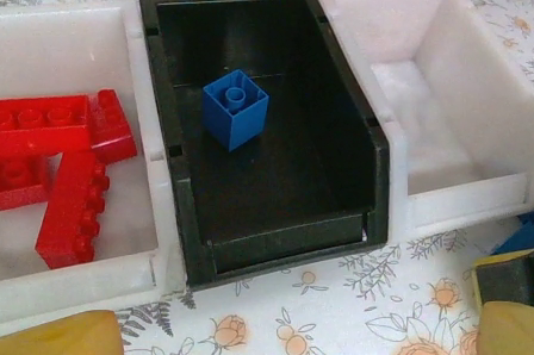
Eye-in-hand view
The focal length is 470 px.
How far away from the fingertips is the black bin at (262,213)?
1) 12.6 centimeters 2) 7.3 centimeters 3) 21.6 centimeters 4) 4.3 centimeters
3
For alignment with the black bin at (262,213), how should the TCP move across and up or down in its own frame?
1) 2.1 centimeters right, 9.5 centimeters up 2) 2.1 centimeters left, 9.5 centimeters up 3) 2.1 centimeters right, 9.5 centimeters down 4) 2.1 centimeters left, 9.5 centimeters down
4
